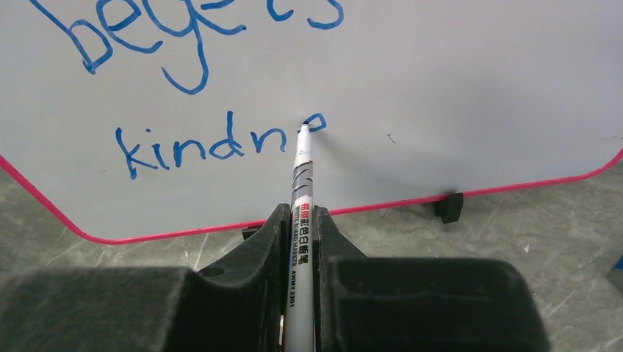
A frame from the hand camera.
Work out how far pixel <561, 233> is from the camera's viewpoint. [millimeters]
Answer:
I'd estimate 275 millimeters.
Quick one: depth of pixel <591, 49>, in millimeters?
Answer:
Somewhere near 172 millimeters.
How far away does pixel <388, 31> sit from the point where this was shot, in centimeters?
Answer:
I'd say 15.7 centimeters.
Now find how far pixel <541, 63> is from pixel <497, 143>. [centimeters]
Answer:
Around 5.7 centimeters.
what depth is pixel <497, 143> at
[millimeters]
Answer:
It's about 216 millimeters away.
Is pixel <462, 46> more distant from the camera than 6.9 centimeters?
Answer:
Yes.
